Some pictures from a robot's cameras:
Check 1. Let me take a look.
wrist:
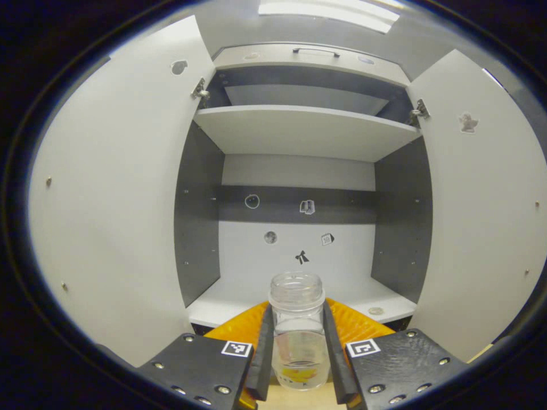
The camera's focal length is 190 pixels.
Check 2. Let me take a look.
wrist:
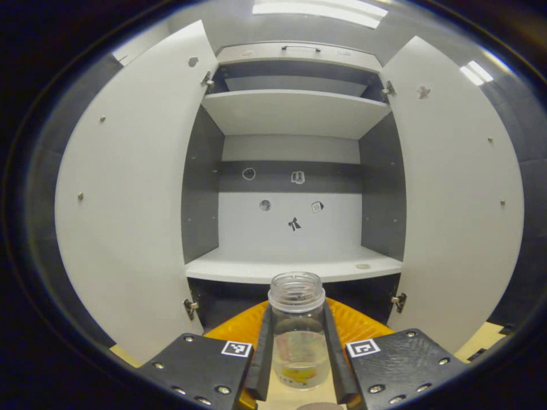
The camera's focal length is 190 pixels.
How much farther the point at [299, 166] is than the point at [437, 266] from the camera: 42.0 cm.
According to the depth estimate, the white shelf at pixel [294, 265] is 41.3 cm from the camera.
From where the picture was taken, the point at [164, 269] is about 26.0 cm away.
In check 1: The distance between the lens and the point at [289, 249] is 55.3 cm.
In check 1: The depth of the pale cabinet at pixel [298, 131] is 40.0 cm.
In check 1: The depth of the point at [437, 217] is 24.5 cm.
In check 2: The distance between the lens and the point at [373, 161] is 50.2 cm.
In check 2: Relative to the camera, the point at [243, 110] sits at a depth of 46.4 cm.
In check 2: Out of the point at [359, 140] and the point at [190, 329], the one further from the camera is the point at [359, 140].
